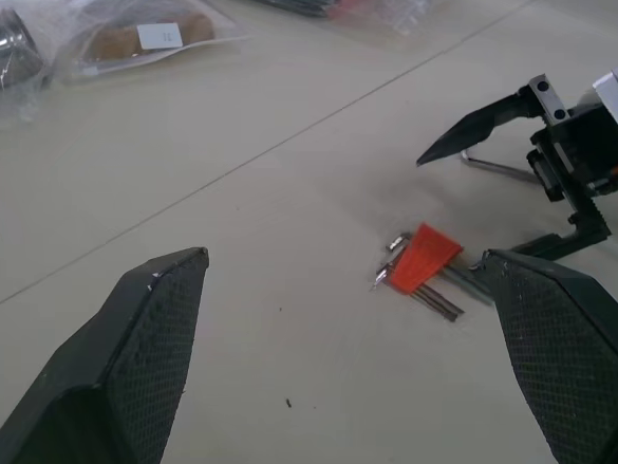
Input: How far away from the viewer does pixel (303, 200) sit? No need to be exact. Tell me briefly.
Output: About 0.29 meters.
Input: For this photo, is pixel (578, 206) or the loose hex key at pixel (494, 167) closer to the camera? Answer in a sentence.
Output: Pixel (578, 206) is in front.
Input: How far does pixel (394, 66) sit from pixel (612, 366)? No need to be exact. Tell me briefly.
Output: Close to 0.41 meters.
